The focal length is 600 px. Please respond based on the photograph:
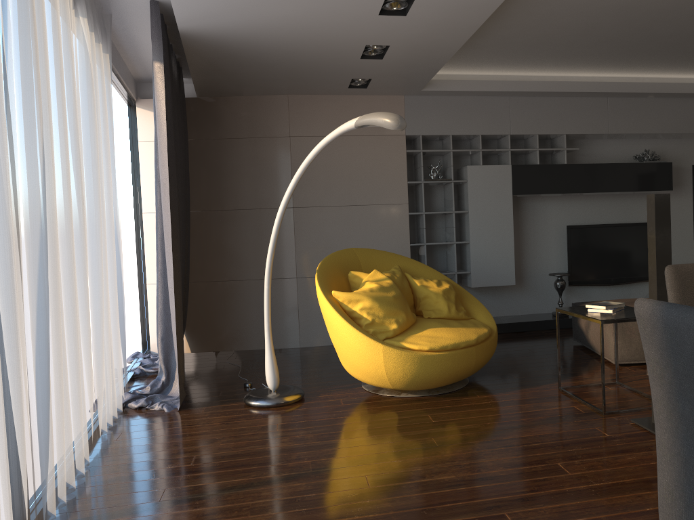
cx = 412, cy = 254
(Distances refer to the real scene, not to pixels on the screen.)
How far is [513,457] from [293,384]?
2.12 meters

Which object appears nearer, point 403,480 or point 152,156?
point 403,480

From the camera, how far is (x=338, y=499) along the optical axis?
2526 millimetres

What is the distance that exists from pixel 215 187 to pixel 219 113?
0.73 m

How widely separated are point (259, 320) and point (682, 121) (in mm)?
5121

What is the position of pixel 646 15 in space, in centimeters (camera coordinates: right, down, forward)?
(178, -182, 454)

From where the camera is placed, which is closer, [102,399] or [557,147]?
[102,399]

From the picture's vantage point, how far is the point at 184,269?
202 inches

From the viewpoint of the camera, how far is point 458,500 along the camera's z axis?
2.48m

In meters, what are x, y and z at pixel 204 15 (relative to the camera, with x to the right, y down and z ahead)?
(-1.28, -1.47, 3.68)

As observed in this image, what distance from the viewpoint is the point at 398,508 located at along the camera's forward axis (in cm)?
242

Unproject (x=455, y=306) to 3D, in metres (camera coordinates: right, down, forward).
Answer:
(0.33, 0.40, 4.56)

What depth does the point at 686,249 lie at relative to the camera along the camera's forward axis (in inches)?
284

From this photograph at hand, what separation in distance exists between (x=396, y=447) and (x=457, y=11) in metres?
2.66

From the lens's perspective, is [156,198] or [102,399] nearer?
[102,399]

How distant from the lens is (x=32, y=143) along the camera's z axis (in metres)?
2.32

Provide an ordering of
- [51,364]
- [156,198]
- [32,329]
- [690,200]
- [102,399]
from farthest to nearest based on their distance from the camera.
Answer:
[690,200] → [156,198] → [102,399] → [51,364] → [32,329]

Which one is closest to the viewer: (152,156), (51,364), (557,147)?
(51,364)

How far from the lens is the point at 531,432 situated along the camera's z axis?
10.7 ft

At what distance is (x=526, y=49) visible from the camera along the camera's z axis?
5.30 metres

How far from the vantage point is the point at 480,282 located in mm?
6300

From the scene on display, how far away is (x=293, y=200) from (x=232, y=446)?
3.10m

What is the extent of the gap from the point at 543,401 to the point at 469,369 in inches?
21.2
